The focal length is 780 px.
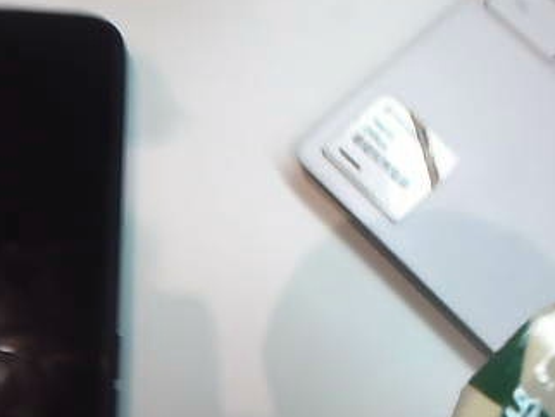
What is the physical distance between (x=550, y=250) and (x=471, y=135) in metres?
0.040

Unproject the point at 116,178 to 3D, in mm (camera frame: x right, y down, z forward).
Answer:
(-45, -8, 216)

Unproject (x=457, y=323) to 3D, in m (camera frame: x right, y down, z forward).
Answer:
(0.051, 0.032, 0.223)

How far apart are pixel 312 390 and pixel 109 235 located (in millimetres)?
69

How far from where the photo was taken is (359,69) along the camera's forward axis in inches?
9.73

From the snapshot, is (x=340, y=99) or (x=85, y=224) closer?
(x=85, y=224)

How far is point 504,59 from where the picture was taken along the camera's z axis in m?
0.246

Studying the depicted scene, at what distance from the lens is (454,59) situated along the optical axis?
0.802 ft

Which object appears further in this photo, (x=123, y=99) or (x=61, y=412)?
(x=123, y=99)

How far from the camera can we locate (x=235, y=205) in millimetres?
227

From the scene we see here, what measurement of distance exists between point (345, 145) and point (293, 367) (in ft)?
0.216

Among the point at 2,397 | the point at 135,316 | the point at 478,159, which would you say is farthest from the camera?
the point at 478,159

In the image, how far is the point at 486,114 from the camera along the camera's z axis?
0.239 m

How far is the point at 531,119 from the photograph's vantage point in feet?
0.787

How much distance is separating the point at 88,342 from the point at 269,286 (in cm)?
5.2

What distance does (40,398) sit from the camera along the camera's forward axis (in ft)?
0.632

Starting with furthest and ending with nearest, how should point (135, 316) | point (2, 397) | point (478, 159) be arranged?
point (478, 159) > point (135, 316) > point (2, 397)

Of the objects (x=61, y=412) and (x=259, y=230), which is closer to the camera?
(x=61, y=412)

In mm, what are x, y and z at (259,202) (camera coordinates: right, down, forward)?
(-5, -2, 228)

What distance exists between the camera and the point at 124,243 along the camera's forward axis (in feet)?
0.720

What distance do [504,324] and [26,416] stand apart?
12.8 cm

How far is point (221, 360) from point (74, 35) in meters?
0.104

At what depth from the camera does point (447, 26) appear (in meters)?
0.248
